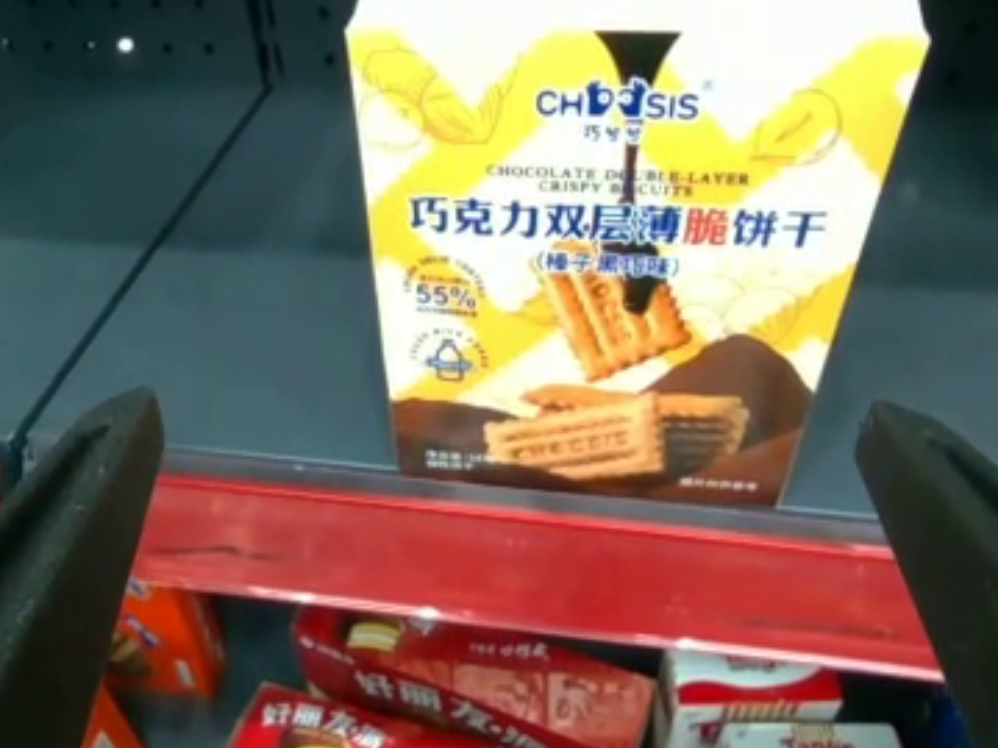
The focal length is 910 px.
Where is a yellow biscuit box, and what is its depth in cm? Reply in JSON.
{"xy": [632, 115], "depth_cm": 18.4}
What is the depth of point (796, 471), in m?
0.27
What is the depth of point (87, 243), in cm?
38.7
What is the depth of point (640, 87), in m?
0.18
